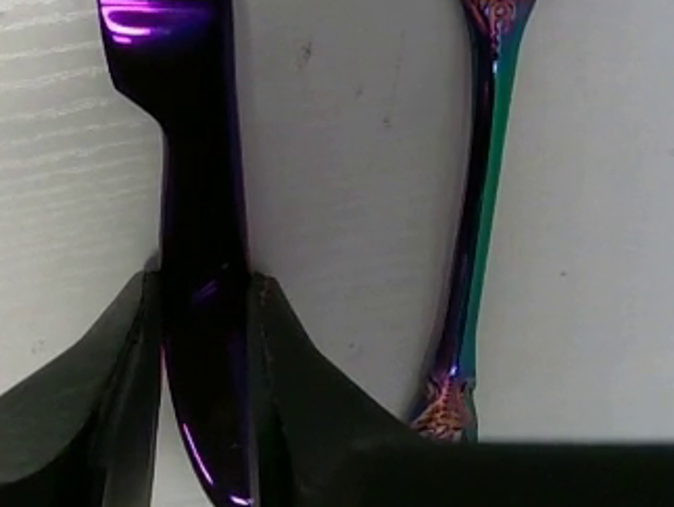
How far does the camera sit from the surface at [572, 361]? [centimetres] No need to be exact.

Around 17 cm.

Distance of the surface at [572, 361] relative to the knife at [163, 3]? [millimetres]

Close to 103 mm.

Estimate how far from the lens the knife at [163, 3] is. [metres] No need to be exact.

I'd estimate 0.12 m.

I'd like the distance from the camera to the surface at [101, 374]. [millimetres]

It's roughly 94 mm from the lens.

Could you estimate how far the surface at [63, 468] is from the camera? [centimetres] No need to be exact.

Close to 6 cm.

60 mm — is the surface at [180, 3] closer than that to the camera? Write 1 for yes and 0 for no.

0

